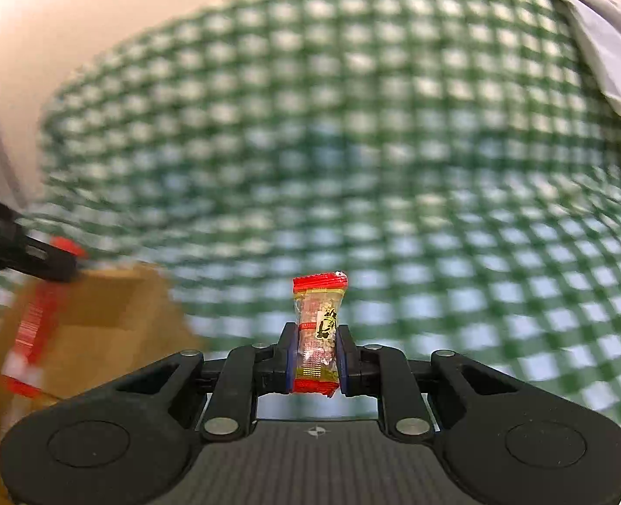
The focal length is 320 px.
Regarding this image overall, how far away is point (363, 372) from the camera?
0.089m

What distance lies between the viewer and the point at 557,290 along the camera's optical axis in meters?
0.334

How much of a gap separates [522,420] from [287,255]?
1.534ft

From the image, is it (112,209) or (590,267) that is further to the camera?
(112,209)

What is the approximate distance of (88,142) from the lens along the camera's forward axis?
0.547 meters

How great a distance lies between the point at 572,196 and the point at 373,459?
0.645 m

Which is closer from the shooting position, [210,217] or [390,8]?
[390,8]

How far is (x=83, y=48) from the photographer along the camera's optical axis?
557 mm

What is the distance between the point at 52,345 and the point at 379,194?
0.605 m

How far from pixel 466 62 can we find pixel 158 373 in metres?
0.619

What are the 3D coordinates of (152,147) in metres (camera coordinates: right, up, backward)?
(-0.308, 0.204, -0.556)

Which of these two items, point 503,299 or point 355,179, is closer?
point 503,299

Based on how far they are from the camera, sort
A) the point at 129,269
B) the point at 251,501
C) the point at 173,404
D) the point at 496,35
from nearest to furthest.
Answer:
the point at 251,501
the point at 173,404
the point at 129,269
the point at 496,35

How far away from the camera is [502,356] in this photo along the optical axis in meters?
0.292

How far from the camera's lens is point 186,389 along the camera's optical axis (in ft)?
0.235

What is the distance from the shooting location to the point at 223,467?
0.044 m

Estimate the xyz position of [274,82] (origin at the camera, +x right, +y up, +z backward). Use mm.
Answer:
(-62, 290, -500)

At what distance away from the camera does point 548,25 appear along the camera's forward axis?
0.402 m

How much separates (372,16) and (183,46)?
34.5 cm

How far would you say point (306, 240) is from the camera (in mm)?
528

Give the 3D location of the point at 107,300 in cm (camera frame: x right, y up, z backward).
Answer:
(-27.4, -6.4, -37.2)

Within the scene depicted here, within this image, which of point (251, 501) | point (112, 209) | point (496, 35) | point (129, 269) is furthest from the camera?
point (112, 209)

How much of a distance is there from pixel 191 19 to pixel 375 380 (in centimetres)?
65.2
